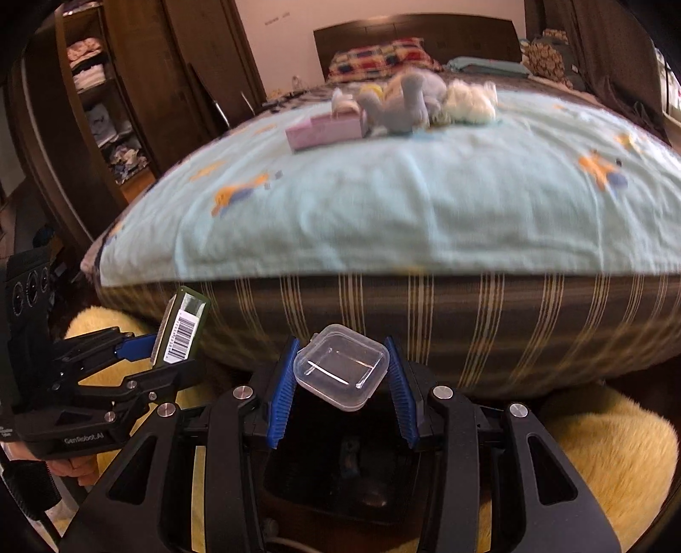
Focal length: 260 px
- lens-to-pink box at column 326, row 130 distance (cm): 21.5
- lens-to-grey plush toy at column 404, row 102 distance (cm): 17.8
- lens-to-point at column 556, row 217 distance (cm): 10.4
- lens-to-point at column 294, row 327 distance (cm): 17.6
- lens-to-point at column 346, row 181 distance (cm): 15.7
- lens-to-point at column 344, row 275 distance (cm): 14.6
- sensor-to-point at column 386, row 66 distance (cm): 110.9
